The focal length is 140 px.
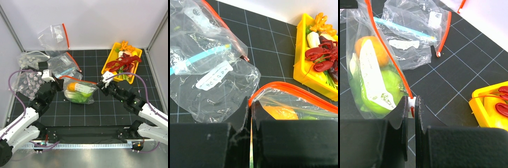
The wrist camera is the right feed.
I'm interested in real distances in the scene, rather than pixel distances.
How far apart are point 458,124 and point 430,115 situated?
32.1cm

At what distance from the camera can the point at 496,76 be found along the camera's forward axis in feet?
1.614

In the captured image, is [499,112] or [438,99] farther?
[438,99]

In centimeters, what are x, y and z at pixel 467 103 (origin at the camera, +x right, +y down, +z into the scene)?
(13.0, 5.8, 42.1)

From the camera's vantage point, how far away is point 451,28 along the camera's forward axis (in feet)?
1.838

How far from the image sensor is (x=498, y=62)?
52.3 centimetres

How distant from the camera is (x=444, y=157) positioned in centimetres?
3.1

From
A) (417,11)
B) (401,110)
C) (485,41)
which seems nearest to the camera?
(401,110)

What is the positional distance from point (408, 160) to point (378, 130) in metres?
0.330

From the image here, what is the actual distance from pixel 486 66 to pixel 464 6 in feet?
0.952

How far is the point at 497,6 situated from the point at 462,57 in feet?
0.758

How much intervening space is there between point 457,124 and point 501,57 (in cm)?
33.1

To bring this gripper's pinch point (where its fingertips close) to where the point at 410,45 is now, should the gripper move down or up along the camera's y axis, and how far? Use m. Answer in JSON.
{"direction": "up", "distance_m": 0.145}

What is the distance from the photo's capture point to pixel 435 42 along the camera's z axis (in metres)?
0.458

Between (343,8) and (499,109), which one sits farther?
(499,109)

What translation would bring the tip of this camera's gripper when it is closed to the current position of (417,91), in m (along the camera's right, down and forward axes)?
(-0.008, 0.003, 0.257)

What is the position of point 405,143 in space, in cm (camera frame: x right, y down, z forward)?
(-1.3, 4.2, 9.7)

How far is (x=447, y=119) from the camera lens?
38.6 cm

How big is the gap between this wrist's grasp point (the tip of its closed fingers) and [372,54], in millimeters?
124

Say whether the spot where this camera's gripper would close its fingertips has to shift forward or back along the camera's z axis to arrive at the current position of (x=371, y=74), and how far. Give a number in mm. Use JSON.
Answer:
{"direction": "forward", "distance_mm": 58}

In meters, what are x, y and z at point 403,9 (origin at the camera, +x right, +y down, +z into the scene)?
(-0.074, -0.272, 0.492)

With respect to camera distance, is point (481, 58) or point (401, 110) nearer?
point (401, 110)

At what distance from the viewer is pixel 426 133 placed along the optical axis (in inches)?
1.67

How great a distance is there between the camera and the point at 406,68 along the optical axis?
1.366 feet

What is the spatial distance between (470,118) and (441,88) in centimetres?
11.7

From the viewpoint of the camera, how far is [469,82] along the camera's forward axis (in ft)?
1.498

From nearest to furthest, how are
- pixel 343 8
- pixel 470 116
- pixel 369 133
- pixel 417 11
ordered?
pixel 369 133, pixel 343 8, pixel 470 116, pixel 417 11
